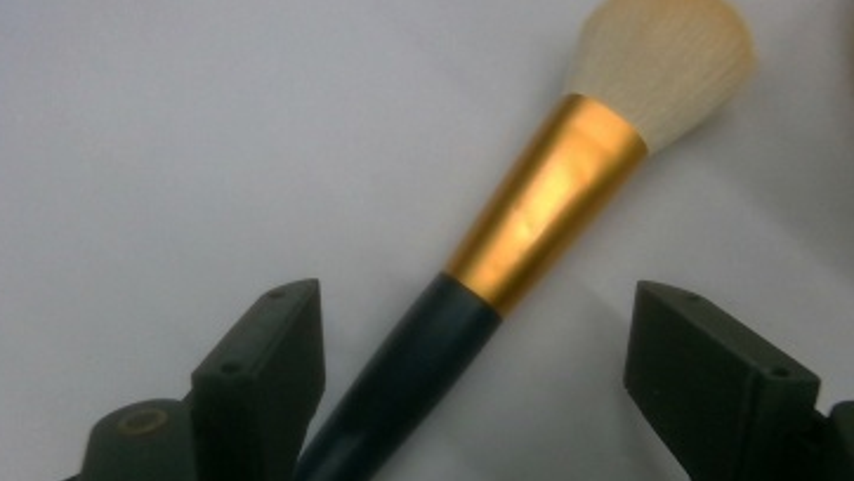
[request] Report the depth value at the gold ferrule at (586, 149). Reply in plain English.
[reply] The depth of the gold ferrule at (586, 149) is 10 centimeters.
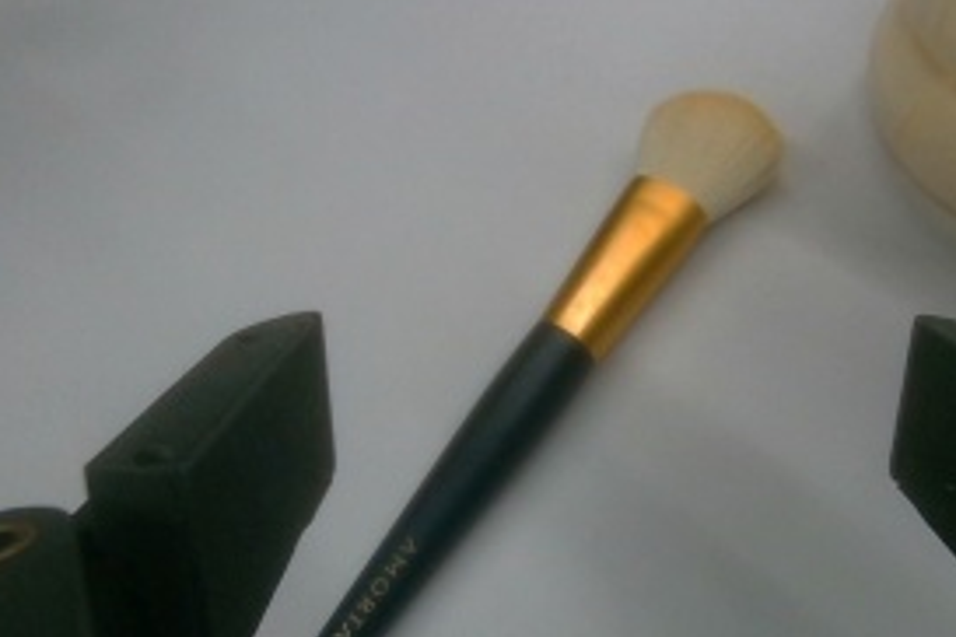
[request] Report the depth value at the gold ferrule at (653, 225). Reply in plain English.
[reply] The depth of the gold ferrule at (653, 225) is 17 centimeters.
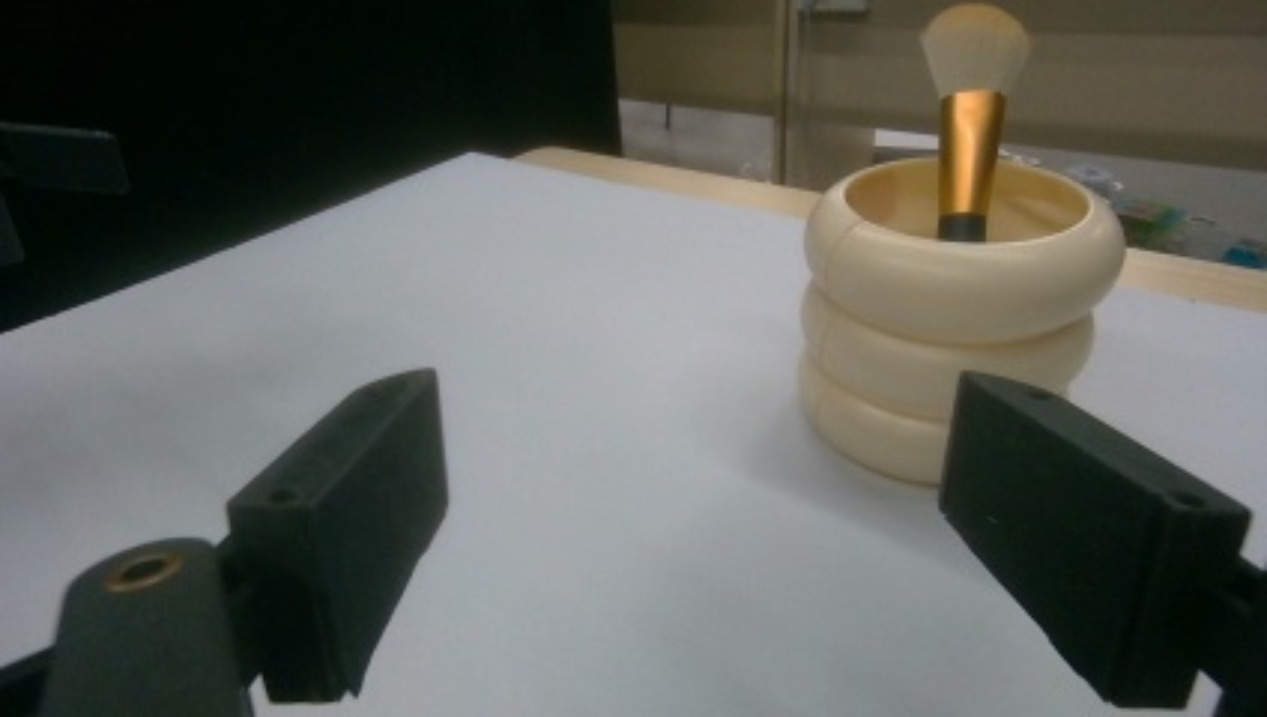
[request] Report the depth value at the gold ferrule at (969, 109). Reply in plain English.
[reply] The depth of the gold ferrule at (969, 109) is 24 centimeters.
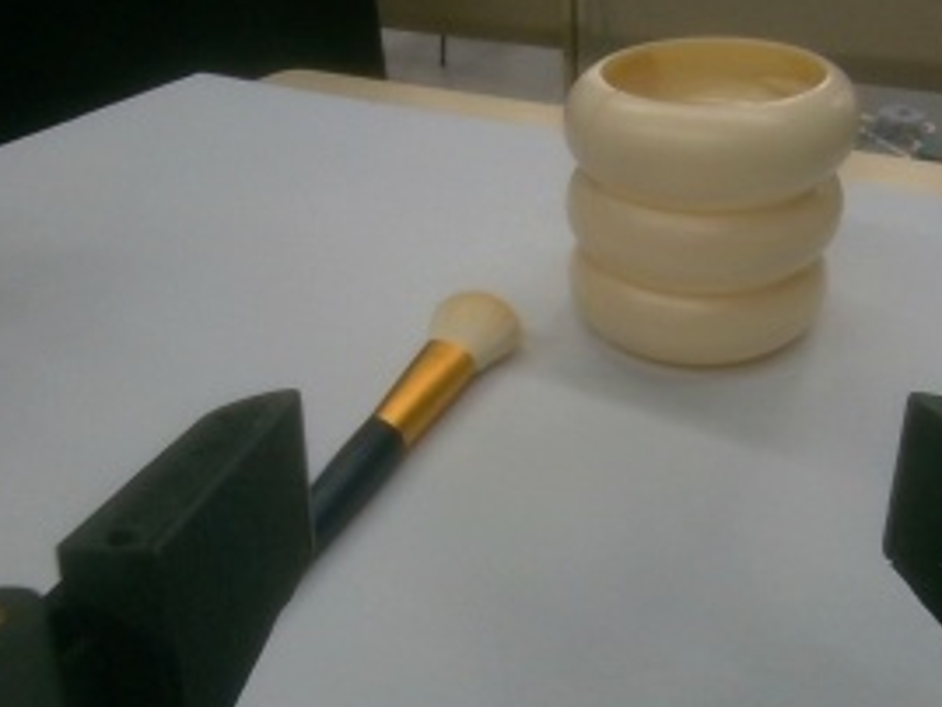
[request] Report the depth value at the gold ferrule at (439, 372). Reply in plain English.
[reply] The depth of the gold ferrule at (439, 372) is 27 centimeters.
